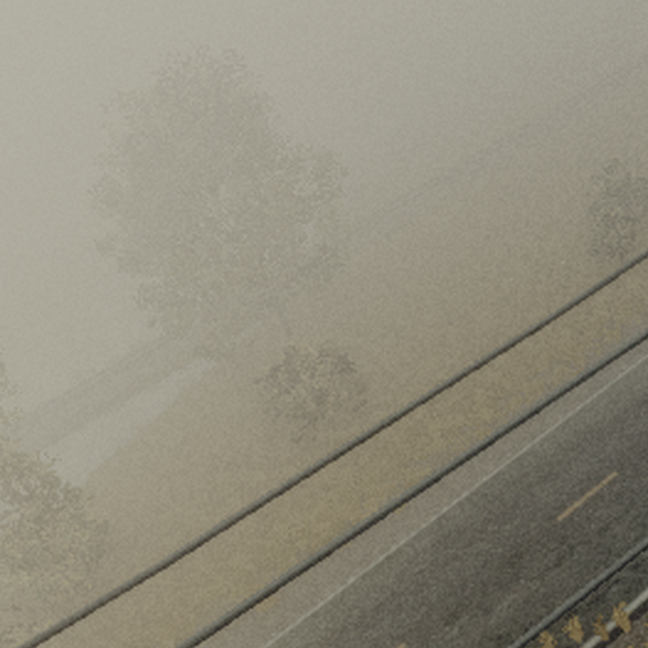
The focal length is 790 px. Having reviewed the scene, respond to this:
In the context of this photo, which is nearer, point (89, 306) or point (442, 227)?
point (442, 227)

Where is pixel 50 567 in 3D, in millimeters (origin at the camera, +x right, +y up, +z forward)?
(-8821, -8171, 26972)

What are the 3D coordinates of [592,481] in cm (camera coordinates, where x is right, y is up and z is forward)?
(747, -437, 2064)

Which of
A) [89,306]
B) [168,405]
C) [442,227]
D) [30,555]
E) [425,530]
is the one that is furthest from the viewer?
[89,306]

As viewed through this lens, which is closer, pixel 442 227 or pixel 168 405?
pixel 168 405

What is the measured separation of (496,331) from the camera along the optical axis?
103ft

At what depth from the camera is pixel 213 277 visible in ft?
114

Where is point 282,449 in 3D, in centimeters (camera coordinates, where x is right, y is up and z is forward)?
(-147, -503, 3117)

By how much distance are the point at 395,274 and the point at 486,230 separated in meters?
5.66

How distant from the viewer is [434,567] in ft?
68.0

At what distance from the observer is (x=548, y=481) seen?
21600 millimetres

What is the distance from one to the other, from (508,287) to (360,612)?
18073 mm

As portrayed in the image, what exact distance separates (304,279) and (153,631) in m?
18.5

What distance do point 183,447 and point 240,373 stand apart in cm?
675

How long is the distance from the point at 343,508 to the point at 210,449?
10553mm

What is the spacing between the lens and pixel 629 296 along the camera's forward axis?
28969 mm

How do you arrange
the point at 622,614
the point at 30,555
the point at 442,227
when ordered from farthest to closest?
the point at 442,227 > the point at 30,555 > the point at 622,614

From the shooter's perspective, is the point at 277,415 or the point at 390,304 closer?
the point at 277,415

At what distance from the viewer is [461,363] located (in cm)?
3068
